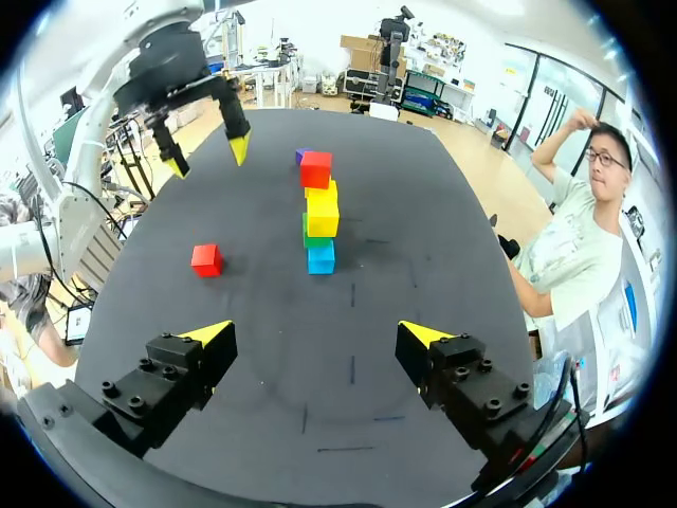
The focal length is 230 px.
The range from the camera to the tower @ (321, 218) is 214mm.
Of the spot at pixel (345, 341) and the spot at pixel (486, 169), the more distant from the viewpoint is the spot at pixel (486, 169).
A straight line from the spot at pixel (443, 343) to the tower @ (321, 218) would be 165mm long.
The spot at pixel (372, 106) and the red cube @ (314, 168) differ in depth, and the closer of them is the red cube @ (314, 168).
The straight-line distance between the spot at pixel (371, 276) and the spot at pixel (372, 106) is 2371mm.
